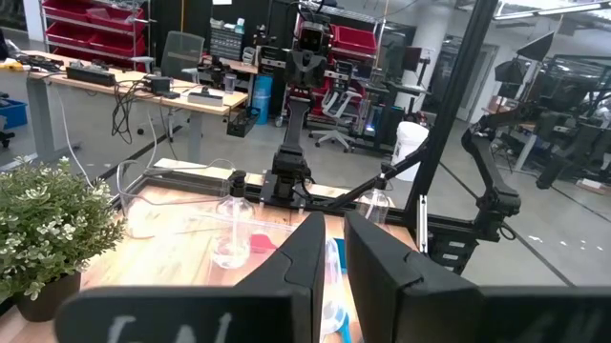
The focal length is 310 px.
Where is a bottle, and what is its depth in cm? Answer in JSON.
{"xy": [223, 252], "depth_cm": 63.1}
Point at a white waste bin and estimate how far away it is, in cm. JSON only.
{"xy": [412, 132], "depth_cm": 346.3}
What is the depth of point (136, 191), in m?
0.75
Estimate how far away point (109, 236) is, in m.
0.44
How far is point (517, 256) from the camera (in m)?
2.55
